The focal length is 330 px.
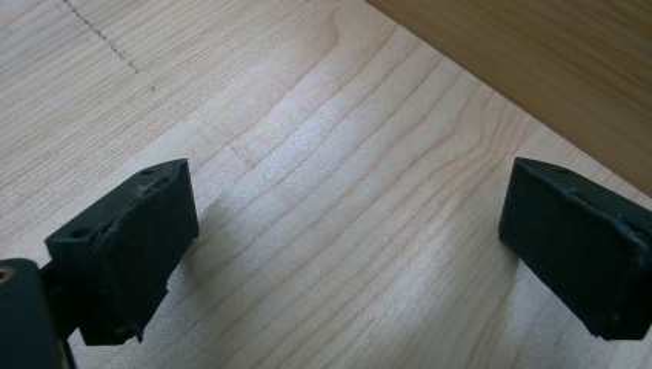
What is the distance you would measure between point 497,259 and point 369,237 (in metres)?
0.036

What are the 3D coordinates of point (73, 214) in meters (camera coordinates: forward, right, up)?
(0.098, -0.075, -0.009)

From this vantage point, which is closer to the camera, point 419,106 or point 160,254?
point 160,254

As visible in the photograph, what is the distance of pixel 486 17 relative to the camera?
0.101m

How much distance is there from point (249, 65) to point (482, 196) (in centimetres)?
9.0

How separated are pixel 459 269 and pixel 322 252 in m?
0.038

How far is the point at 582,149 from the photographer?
0.107 meters

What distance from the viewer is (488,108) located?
0.373 feet

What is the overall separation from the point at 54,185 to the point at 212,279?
0.193ft

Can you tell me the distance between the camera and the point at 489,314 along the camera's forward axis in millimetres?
88

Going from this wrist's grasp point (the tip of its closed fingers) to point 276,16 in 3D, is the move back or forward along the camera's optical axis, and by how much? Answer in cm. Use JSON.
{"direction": "forward", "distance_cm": 1.8}

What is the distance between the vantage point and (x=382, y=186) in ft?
0.335

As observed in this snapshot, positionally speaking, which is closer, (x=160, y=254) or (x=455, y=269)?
(x=160, y=254)

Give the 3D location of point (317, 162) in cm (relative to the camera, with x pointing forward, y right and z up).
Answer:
(10.5, -0.3, 0.7)

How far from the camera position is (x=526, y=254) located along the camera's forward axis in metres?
0.079

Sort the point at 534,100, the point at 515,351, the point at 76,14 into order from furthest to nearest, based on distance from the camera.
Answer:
1. the point at 76,14
2. the point at 534,100
3. the point at 515,351

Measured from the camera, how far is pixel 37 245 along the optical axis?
94 mm

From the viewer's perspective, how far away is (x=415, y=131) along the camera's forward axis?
0.110 m

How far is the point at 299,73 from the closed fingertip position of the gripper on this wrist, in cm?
4.7

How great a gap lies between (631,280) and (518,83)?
72 millimetres

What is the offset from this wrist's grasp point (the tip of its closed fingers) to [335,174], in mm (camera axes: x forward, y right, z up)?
(-8, -7, 5)

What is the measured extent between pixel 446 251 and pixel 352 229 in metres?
0.027

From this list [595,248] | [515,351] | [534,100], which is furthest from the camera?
[534,100]

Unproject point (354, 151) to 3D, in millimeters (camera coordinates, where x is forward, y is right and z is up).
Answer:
(107, 9, 11)

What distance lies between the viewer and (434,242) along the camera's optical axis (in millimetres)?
96

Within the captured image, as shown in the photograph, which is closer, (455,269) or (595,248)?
(595,248)

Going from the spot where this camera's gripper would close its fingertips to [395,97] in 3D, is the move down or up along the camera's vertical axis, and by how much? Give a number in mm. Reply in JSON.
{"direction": "up", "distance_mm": 32}
